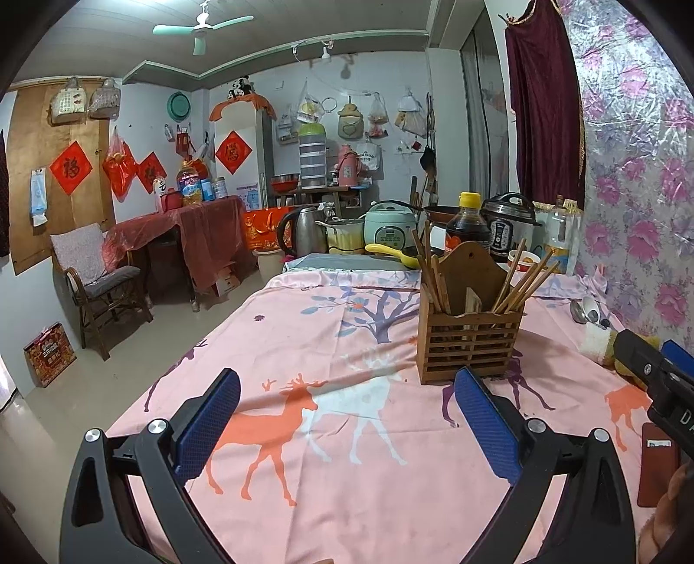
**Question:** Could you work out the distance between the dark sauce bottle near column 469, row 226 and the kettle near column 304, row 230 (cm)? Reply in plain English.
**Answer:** The segment joining the dark sauce bottle near column 469, row 226 and the kettle near column 304, row 230 has a length of 83.7 cm.

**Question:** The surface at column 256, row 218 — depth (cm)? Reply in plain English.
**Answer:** Along the camera's viewing axis, the surface at column 256, row 218 is 208.4 cm out.

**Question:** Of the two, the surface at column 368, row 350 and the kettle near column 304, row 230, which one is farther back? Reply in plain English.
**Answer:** Of the surface at column 368, row 350 and the kettle near column 304, row 230, the more distant from the viewpoint is the kettle near column 304, row 230.

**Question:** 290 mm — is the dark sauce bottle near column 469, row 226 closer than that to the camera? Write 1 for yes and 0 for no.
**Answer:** 0

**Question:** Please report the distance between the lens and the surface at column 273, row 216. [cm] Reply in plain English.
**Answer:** The z-distance from the camera to the surface at column 273, row 216 is 206.1 cm.

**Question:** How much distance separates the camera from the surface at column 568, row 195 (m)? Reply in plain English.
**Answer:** Measured from the camera, the surface at column 568, row 195 is 0.600 m away.

